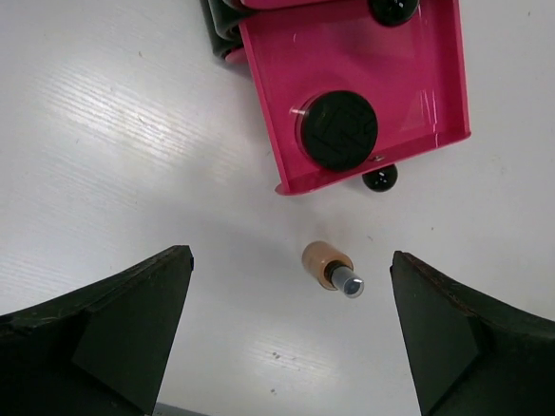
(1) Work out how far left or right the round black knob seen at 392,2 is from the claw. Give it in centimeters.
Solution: 5.6 cm right.
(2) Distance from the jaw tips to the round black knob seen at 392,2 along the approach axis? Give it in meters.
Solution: 0.150 m.
